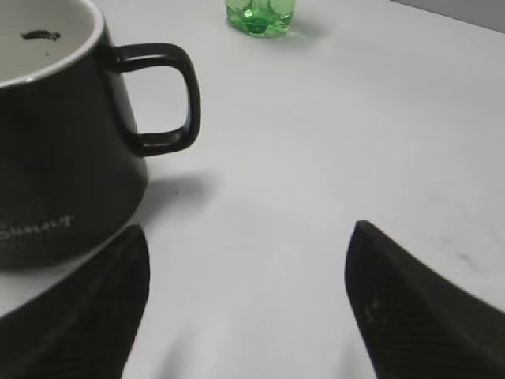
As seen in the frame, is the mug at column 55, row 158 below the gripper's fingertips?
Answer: no
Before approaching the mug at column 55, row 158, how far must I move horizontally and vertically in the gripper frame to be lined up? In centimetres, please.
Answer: 6.6 centimeters to the left / 2.3 centimeters up
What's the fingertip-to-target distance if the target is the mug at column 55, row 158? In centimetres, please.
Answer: 7.4 centimeters
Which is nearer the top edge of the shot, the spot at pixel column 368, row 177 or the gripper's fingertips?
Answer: the spot at pixel column 368, row 177
